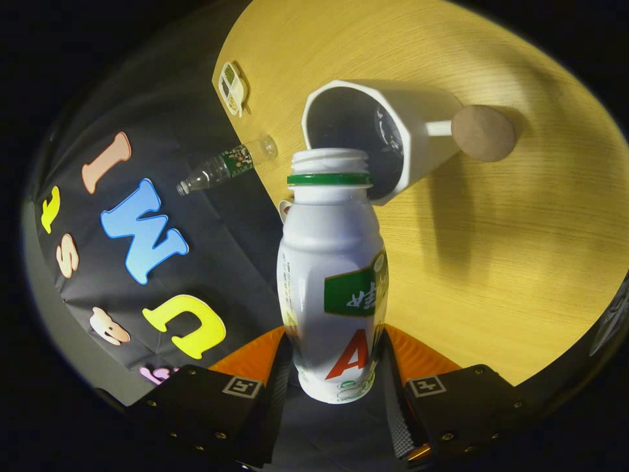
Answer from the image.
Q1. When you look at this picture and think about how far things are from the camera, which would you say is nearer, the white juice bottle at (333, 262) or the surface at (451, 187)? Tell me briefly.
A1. the white juice bottle at (333, 262)

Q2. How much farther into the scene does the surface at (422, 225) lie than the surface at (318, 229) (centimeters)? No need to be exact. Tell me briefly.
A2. Depth difference is 15 cm.

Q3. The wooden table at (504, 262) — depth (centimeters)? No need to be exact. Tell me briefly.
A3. 15 cm.

